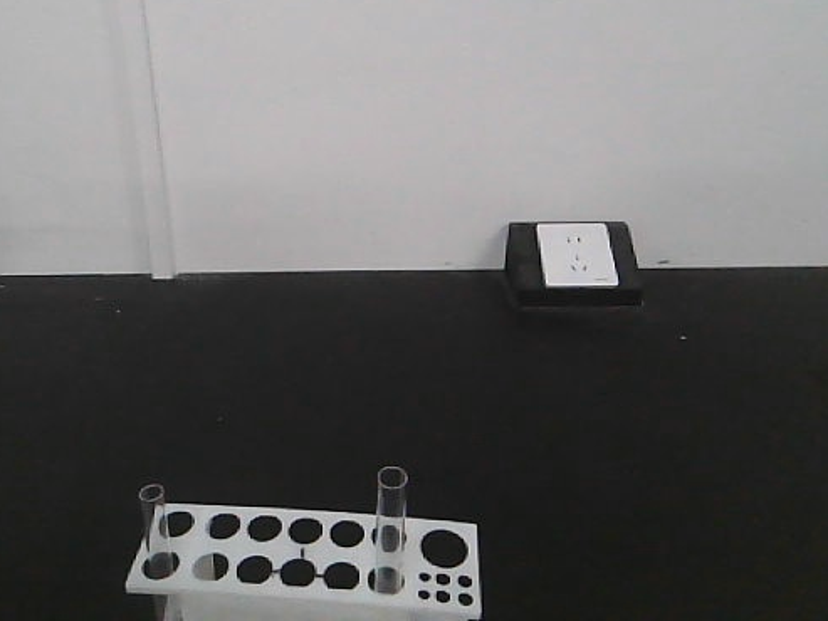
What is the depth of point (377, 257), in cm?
105.1
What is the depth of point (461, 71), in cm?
94.9
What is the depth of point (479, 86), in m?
0.954
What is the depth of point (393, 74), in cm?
95.1
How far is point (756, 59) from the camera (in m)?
0.953
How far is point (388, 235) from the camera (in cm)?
103.9
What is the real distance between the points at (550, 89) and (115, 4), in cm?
50.1
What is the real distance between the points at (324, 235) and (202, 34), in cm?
28.7
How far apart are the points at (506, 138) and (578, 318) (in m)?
0.228
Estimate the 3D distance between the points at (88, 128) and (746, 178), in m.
0.800
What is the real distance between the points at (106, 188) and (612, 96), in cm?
61.4
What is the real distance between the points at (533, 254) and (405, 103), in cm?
23.6
